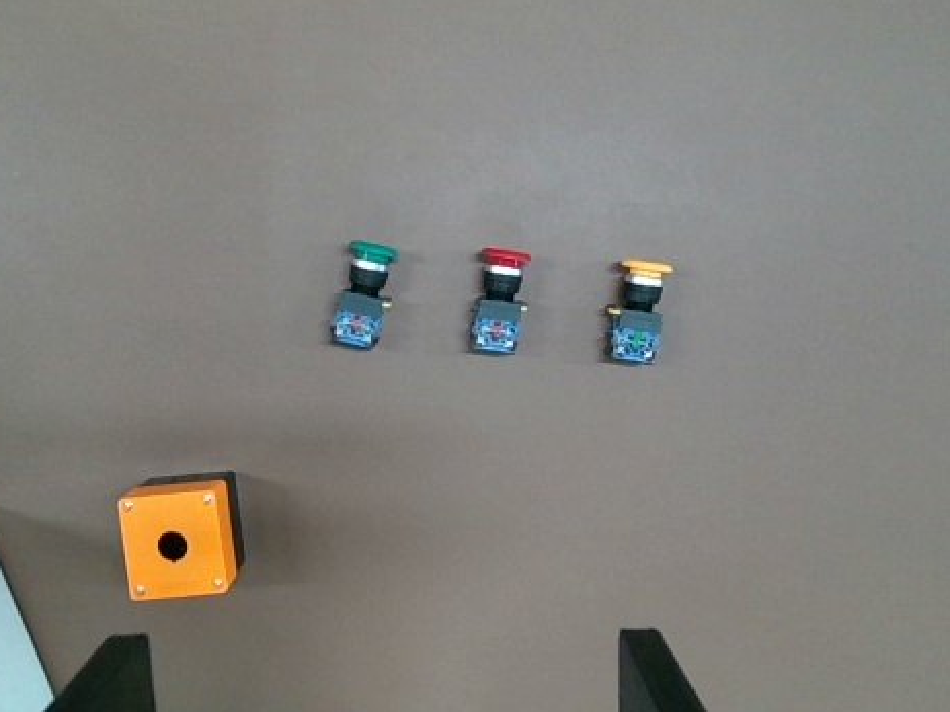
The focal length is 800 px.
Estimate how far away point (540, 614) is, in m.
0.65
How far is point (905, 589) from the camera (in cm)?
65.5
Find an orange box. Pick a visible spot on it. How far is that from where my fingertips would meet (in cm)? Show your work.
Where the fingertips would meet: pixel (385, 645), depth: about 16.4 cm
Orange box: pixel (179, 522), depth: about 57.8 cm
Ahead = object depth - fingertip depth = 57.8 - 16.4 = 41.4 cm
Right of the fingertips: about -17.7 cm
Down from the fingertips: about 6.1 cm
Total distance = sqrt(ahead^2 + right^2 + down^2) = sqrt(41.4^2 + (-17.7)^2 + 6.1^2) = 45.4 cm
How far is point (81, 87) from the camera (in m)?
0.61
